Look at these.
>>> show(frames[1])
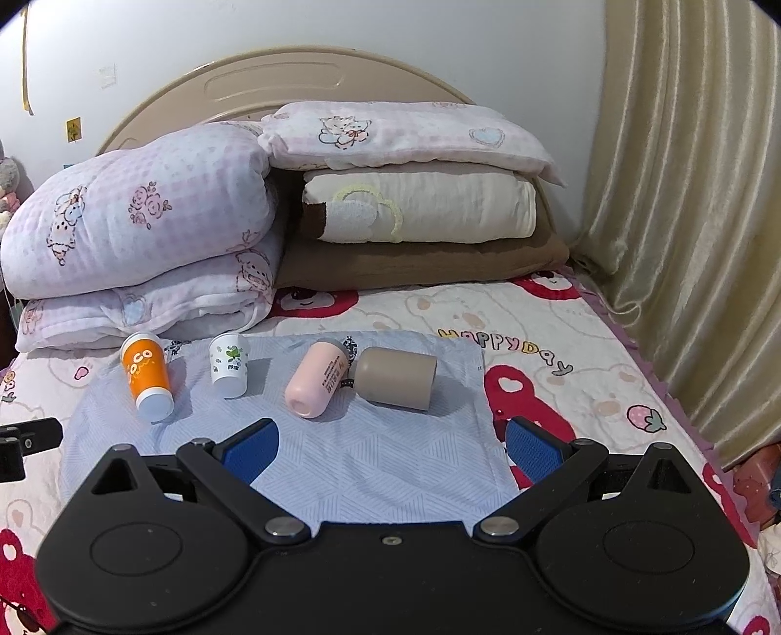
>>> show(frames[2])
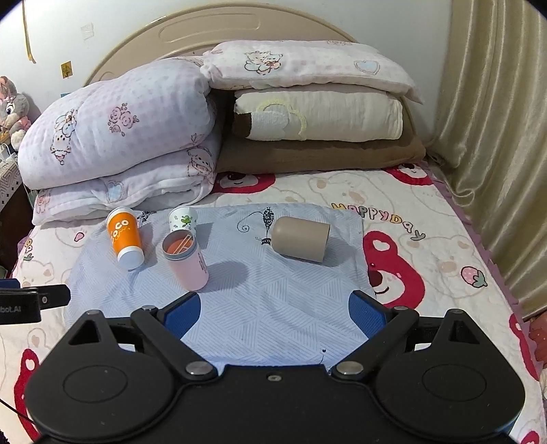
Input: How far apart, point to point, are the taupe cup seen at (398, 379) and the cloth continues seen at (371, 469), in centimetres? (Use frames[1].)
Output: 12.0 cm
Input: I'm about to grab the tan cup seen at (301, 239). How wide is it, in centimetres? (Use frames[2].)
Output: 7.7 cm
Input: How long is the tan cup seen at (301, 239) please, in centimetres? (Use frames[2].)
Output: 11.0 cm
